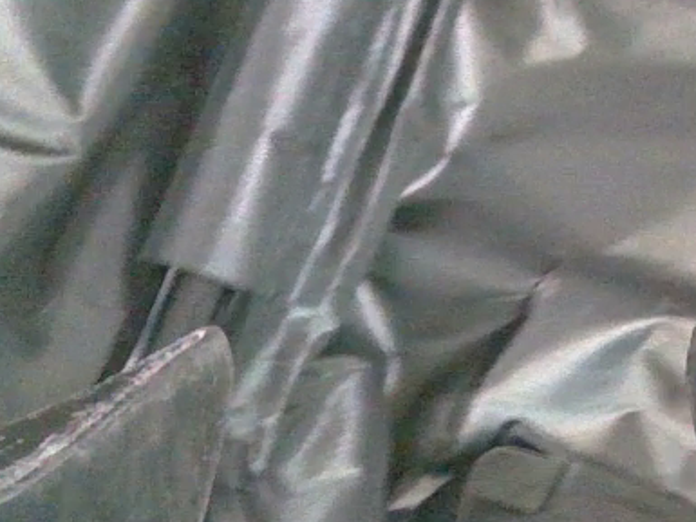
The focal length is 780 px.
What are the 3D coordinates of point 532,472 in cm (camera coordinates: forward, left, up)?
(29.2, -7.1, -8.1)

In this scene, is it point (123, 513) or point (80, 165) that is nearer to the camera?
point (123, 513)

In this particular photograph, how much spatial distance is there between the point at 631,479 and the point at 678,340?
0.06m

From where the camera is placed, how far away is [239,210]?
0.24m

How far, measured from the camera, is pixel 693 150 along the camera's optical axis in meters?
0.31

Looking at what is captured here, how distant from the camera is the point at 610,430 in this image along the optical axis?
0.29m

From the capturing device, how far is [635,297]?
11.48 inches

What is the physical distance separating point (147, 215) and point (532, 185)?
15.2 cm

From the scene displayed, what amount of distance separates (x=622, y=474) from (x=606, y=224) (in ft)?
0.33

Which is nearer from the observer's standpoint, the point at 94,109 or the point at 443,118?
the point at 94,109

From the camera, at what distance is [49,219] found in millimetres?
272

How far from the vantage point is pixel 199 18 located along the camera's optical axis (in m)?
0.31

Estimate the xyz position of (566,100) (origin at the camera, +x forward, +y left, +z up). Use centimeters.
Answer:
(32.6, -9.5, 7.0)

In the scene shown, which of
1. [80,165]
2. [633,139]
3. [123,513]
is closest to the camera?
[123,513]

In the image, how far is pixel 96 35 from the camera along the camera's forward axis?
0.968ft

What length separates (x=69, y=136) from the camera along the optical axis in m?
0.28

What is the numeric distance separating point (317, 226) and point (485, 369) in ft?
0.30

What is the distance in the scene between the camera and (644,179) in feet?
1.02

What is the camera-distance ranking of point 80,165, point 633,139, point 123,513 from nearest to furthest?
point 123,513, point 80,165, point 633,139

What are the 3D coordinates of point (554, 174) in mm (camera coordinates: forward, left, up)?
(318, -87, 37)

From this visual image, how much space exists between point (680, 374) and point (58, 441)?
0.25 metres

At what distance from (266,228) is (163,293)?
0.04m

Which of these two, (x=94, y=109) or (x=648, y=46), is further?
(x=648, y=46)
